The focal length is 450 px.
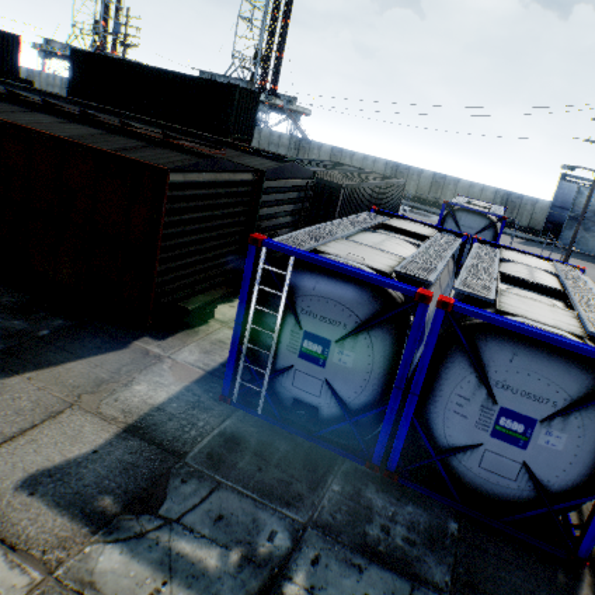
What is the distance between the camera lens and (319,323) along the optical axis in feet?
23.0

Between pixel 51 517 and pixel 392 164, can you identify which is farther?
pixel 392 164

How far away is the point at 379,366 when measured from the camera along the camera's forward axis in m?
6.88

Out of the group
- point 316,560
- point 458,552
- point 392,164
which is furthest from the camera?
point 392,164

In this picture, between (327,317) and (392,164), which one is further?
(392,164)

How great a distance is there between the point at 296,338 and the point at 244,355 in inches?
41.1

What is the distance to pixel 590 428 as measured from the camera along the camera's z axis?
5755 mm

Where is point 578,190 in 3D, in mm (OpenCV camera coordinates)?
(25043, -9515, 36682)

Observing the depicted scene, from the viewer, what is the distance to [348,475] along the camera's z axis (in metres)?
7.07

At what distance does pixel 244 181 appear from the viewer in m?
10.7

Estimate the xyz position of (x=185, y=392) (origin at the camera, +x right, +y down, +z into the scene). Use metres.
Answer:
(-1.88, 1.61, 8.27)

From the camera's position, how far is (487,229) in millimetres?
19673

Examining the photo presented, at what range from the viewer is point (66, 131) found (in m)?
9.58

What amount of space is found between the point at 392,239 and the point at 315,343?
11.4 feet

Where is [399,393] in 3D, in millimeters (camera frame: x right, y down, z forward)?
(1542, 1410, 6704)

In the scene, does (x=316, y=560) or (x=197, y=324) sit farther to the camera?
(x=197, y=324)

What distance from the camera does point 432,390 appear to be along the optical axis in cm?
664

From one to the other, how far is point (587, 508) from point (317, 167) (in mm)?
18864

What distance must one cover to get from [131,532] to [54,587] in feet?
2.75

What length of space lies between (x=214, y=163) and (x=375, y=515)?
7219 mm

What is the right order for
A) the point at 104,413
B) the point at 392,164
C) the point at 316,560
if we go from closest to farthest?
the point at 316,560
the point at 104,413
the point at 392,164

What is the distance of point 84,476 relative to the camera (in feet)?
20.7

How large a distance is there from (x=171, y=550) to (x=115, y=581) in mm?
603
